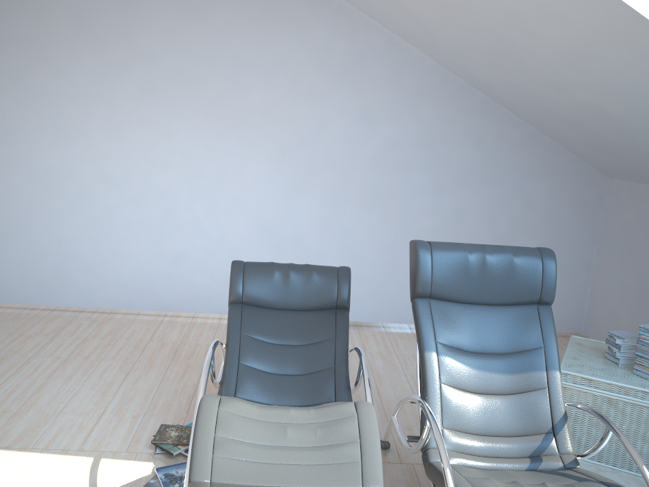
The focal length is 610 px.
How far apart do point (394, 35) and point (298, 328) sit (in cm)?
286

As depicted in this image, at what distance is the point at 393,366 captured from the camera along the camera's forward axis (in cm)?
472

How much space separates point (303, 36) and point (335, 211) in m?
1.50

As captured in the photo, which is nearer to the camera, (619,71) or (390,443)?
(619,71)

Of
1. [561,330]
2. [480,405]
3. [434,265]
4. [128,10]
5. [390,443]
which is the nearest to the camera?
[480,405]

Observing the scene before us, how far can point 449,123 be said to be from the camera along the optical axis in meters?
5.31

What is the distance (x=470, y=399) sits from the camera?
2.88 m

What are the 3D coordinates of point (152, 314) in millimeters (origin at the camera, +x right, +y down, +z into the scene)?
(-1555, 645, 5502)

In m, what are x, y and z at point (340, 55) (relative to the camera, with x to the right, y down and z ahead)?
(0.14, -1.58, 5.15)

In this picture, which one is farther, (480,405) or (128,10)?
(128,10)

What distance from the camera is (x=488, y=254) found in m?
3.09

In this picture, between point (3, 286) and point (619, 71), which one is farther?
point (3, 286)

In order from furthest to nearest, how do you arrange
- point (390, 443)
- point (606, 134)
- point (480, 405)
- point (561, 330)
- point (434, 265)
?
point (561, 330), point (606, 134), point (390, 443), point (434, 265), point (480, 405)

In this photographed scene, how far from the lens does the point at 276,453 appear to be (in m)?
2.09

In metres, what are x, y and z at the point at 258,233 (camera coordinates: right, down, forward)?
(-0.58, -0.09, 5.41)

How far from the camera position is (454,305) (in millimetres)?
3094

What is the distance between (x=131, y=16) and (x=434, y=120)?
8.79ft

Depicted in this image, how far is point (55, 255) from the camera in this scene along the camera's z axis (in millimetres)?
5347

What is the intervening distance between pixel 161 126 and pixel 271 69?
3.44 ft

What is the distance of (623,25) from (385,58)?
2.79 meters

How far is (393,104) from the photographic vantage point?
5248mm

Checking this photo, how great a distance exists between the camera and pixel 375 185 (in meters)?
5.38

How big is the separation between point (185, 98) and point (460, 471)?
3.83 m
